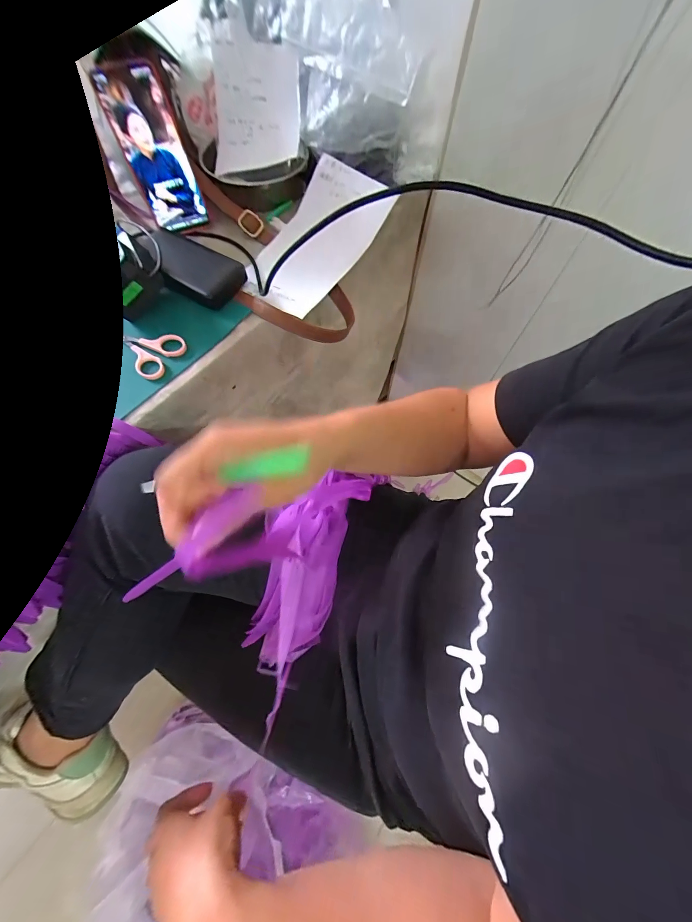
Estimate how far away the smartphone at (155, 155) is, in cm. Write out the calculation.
Edge pixels: (116, 62), (185, 229)
True size parallel to the image plane ~ 23.2 cm
Size in the image = sqrt((185 - 116)**2 + (229 - 62)**2) = 181 px
Focal length ~ 330 px
Depth = focal length * true size / size in the image = 330 * 23.2 / 181 = 42.3 cm
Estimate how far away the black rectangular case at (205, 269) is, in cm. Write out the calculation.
Edge pixels: (151, 236), (246, 281)
True size parallel to the image plane ~ 13.7 cm
Size in the image = sqrt((246 - 151)**2 + (281 - 236)**2) = 105 px
Depth = focal length * true size / size in the image = 330 * 13.7 / 105 = 43.1 cm
